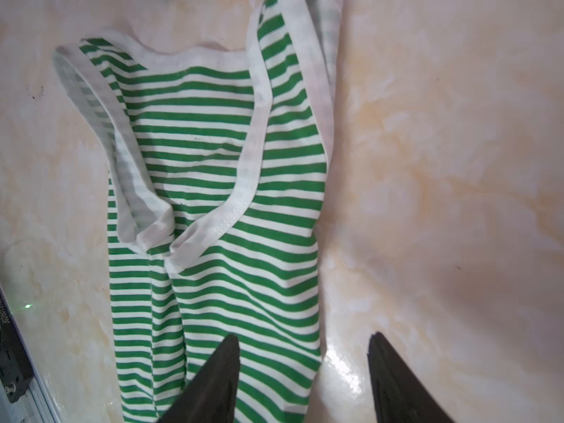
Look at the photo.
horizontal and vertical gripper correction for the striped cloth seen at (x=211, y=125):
5.9 cm to the left / 6.4 cm up
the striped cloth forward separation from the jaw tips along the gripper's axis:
10.6 cm
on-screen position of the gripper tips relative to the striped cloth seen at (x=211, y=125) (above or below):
below
